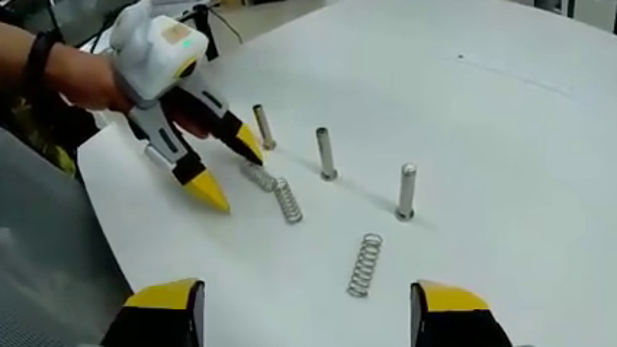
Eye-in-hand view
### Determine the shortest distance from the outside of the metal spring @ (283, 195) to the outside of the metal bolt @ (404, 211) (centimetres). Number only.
8.4

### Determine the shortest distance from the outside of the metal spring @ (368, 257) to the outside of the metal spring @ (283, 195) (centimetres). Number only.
6.3

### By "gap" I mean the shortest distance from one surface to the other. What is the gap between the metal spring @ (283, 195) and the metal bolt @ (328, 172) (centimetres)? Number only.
3.6

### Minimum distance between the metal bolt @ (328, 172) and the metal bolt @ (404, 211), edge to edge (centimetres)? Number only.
7.8

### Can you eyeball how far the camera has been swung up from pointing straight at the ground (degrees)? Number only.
47

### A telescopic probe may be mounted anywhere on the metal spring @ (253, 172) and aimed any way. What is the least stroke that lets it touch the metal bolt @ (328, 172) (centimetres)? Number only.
4.8

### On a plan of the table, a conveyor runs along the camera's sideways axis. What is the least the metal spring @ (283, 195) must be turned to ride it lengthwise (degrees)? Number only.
68

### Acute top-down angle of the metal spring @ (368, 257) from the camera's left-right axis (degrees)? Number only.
68

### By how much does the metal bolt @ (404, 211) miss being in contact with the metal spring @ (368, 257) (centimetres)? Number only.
2.9

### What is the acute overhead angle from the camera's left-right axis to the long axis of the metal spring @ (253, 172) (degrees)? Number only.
48

